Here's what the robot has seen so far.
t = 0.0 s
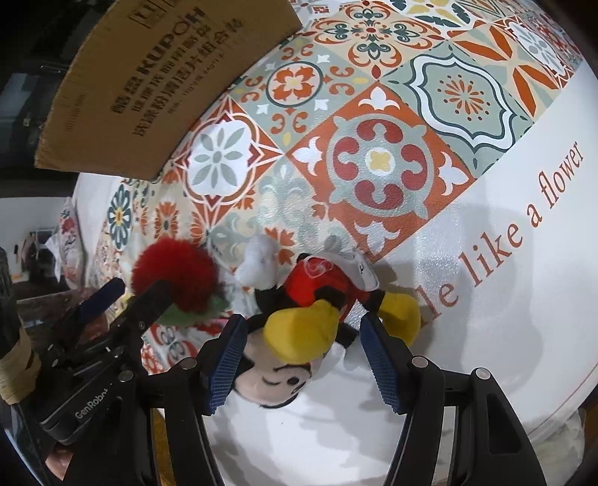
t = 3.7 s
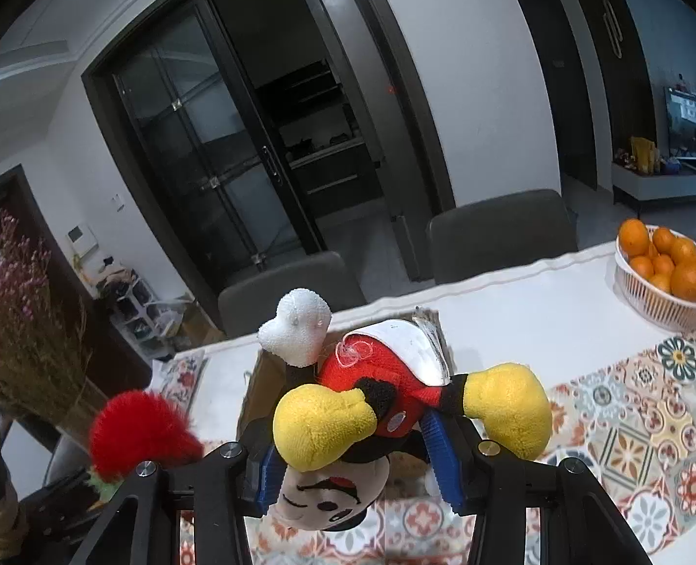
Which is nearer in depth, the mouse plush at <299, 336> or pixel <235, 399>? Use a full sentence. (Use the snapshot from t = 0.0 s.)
Of the mouse plush at <299, 336> and pixel <235, 399>, the shallower in depth is the mouse plush at <299, 336>.

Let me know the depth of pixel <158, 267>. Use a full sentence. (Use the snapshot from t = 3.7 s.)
The distance from the camera to pixel <158, 267> is 161.5 centimetres.

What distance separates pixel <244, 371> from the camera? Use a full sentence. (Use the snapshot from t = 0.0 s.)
Along the camera's viewing axis, pixel <244, 371> is 11.6 centimetres out.

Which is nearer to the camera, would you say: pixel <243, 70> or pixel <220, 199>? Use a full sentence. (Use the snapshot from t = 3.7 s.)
Looking at pixel <243, 70> and pixel <220, 199>, the camera sits closer to pixel <243, 70>.

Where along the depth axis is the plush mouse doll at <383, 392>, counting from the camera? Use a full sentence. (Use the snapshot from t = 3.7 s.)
From the lens, the plush mouse doll at <383, 392> is about 8.9 centimetres away.

